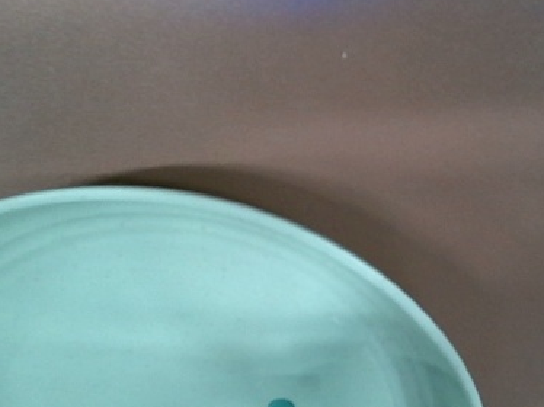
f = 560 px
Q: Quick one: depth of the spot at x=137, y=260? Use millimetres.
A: Looks like 165 mm.
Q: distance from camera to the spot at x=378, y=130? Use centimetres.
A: Roughly 14.9 cm.
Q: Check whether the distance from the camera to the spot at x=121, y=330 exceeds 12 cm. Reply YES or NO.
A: YES
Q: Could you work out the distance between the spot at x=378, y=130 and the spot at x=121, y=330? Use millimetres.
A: Best guess: 98 mm.
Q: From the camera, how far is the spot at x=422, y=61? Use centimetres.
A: Estimated at 14.2 cm.
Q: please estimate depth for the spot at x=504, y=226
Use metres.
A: About 0.155 m.
